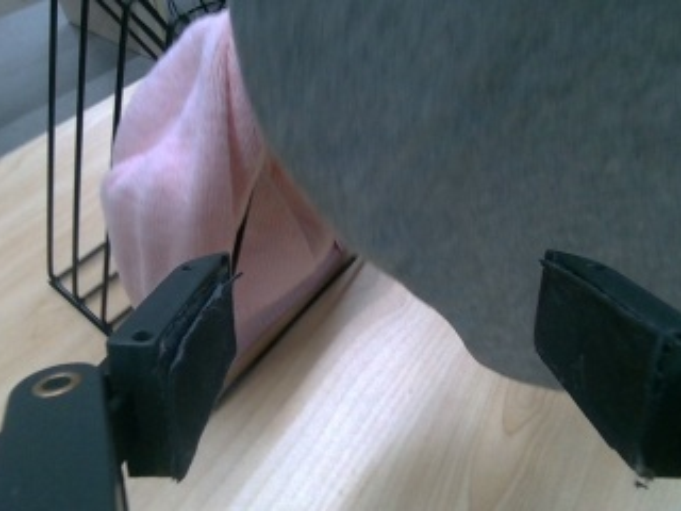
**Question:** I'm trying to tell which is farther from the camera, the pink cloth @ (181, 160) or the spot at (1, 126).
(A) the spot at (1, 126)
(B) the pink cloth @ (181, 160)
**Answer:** A

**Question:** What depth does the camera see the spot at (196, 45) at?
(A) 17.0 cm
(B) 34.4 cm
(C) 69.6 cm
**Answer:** A

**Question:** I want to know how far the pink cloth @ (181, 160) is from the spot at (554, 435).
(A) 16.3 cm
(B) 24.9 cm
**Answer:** B

